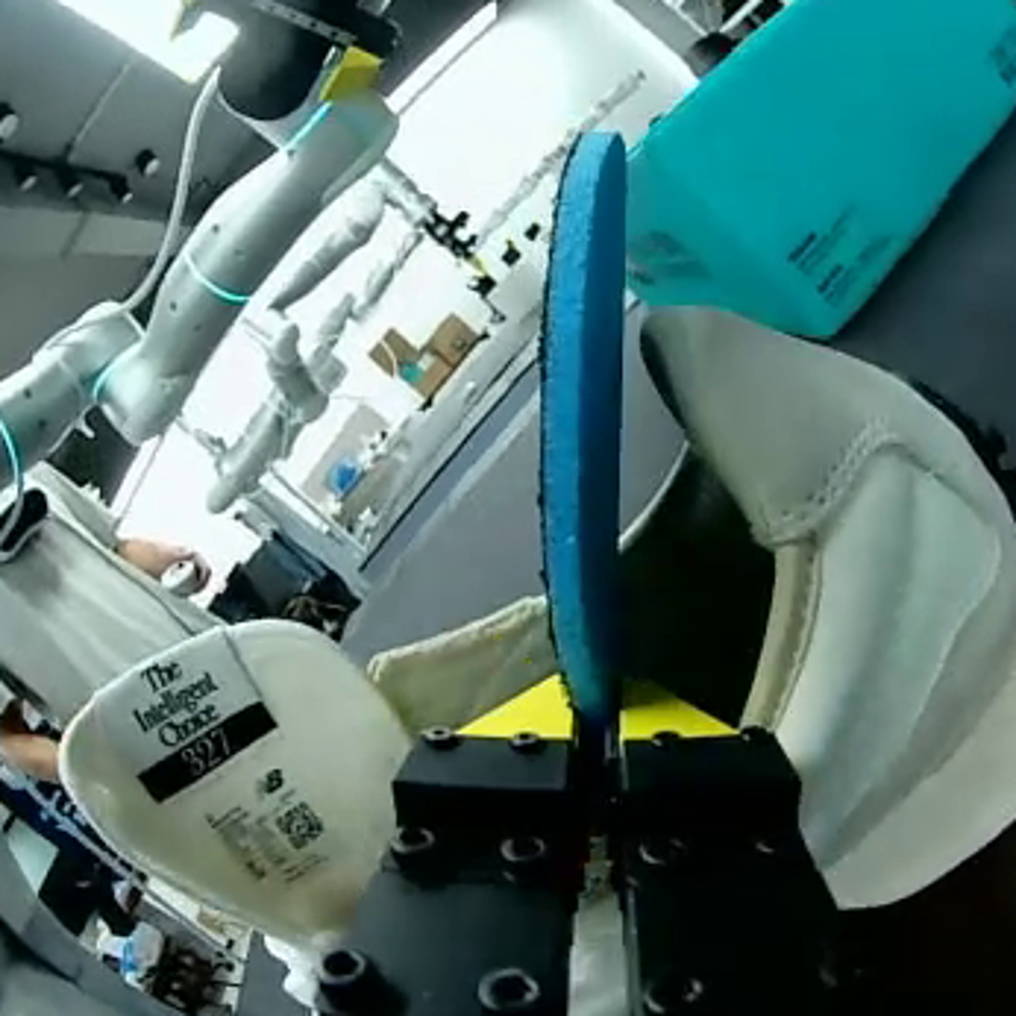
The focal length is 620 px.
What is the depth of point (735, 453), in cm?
10.3
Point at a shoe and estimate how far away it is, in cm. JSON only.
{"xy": [894, 577], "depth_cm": 10.0}
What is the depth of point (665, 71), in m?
4.284
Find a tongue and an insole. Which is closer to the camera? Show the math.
Tongue: at (221, 779), depth ~ 10.4 cm
Insole: at (585, 397), depth ~ 7.7 cm
Depths: 7.7 < 10.4
Answer: insole
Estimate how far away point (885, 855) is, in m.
0.103
